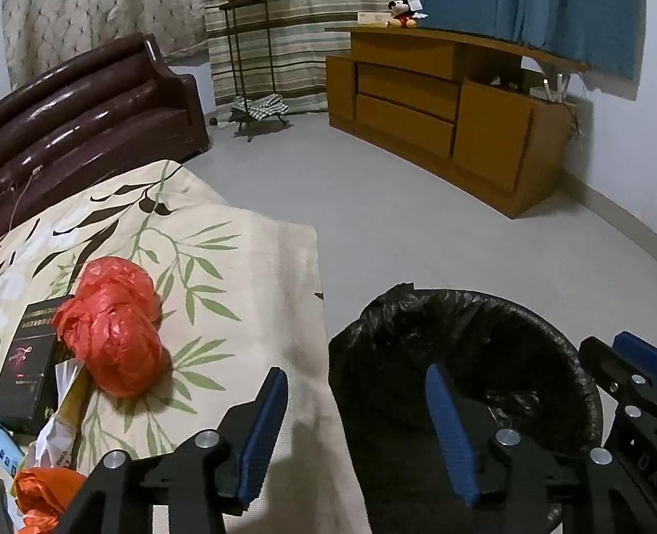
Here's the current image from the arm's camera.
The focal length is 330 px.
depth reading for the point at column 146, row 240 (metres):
0.227
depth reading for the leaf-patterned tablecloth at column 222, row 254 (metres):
0.200
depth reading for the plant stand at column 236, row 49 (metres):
1.821
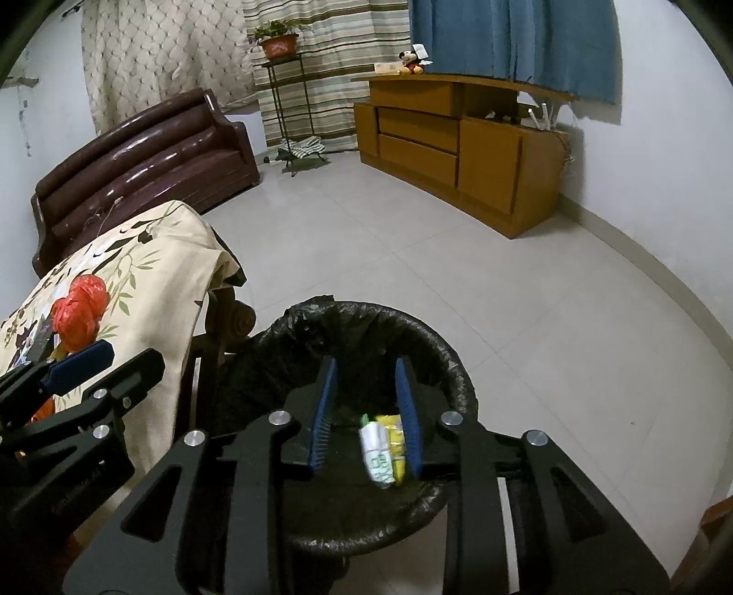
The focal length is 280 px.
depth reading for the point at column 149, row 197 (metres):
1.382
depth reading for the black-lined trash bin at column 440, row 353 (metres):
0.238
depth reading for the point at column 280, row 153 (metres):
1.960
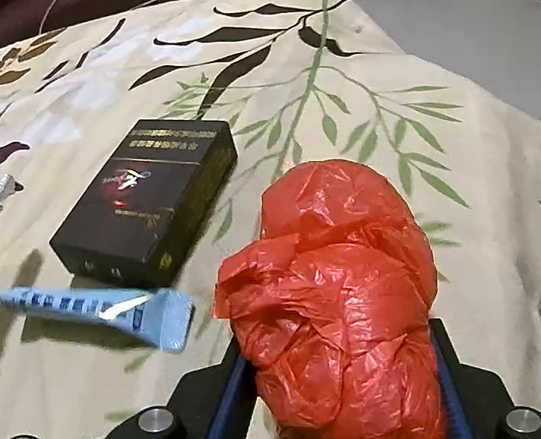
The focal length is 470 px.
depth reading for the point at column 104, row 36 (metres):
0.446
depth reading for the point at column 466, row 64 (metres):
1.310
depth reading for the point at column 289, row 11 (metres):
0.388
